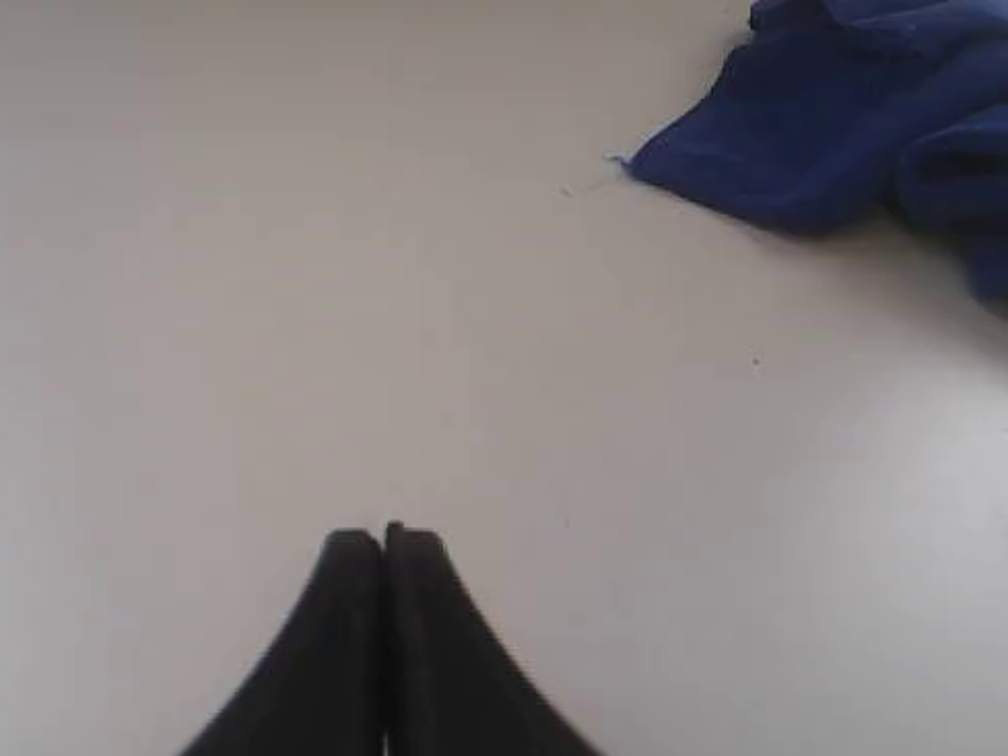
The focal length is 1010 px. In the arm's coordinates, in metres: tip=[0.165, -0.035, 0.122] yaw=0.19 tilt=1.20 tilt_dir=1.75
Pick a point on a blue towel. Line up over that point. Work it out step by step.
Blue towel: pixel (866, 114)
Where the gripper would land: below the image
Gap right in the image ≈ 0.196 m
Gap up in the image ≈ 0.289 m
Image right, in the arm's axes = (cos(yaw), sin(yaw)) = (cos(0.19), sin(0.19)) = (0.982, 0.189)
Image up, in the arm's axes = (-sin(yaw), cos(yaw)) = (-0.189, 0.982)
Move = gap right × image right + gap up × image up = 0.196 × (0.982, 0.189) + 0.289 × (-0.189, 0.982) = (0.138, 0.321) m
New position = tip + move = (0.165, -0.035) + (0.138, 0.321) = (0.303, 0.286) m
Distance to move = √(0.138² + 0.321²) = 0.349 m
Lined up before the move (within 0.02 m)? 0.349 ≥ 0.02, so no
